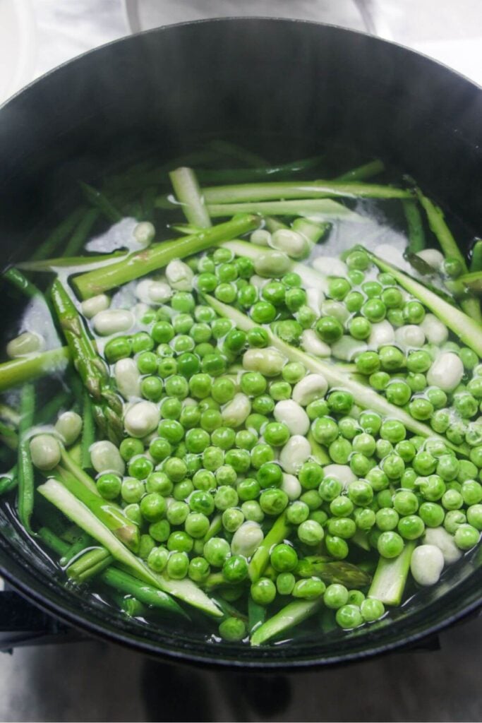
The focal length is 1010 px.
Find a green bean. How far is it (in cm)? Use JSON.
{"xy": [25, 457], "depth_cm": 38.4}
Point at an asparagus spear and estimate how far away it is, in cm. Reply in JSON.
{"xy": [334, 373], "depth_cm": 39.5}
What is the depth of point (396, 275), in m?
0.418
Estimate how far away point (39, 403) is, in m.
0.398
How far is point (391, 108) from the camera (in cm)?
43.0
